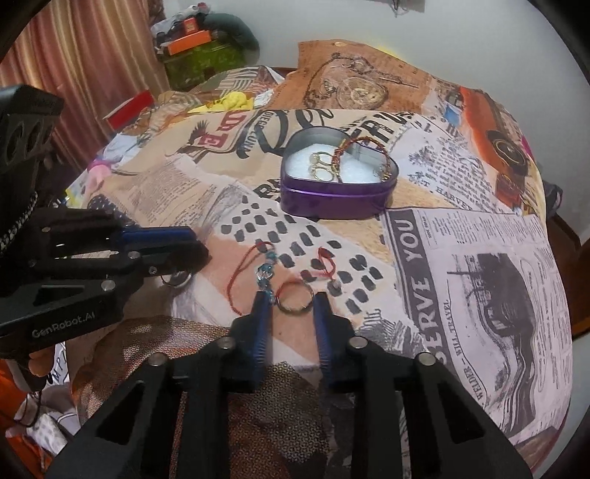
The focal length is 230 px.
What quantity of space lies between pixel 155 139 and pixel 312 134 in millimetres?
291

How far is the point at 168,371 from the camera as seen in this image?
0.203ft

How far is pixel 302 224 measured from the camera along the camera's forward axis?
168 millimetres

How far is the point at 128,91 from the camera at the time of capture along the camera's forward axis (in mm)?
1090

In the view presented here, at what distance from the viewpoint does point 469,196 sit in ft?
0.618

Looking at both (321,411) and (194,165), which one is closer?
(321,411)

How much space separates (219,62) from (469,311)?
1.742 metres

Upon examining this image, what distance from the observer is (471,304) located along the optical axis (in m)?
0.122

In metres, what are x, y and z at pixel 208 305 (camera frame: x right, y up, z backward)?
(-0.045, -0.036, -0.123)

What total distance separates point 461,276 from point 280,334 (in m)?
0.142

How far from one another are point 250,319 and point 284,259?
0.060 m

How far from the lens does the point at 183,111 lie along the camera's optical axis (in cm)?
69.5

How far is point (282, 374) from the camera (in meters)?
0.096

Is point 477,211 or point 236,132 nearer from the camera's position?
point 477,211

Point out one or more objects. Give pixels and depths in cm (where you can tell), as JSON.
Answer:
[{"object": "braided red-and-gold bracelet", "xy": [341, 151]}, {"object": "open purple heart-shaped tin", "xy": [332, 202], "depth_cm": 16.1}, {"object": "plain metal ring", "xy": [295, 299]}]

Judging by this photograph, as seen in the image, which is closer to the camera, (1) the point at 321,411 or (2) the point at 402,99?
(1) the point at 321,411

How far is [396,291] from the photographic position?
0.131 metres

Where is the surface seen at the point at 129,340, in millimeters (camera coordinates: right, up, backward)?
(-97, -60, -106)
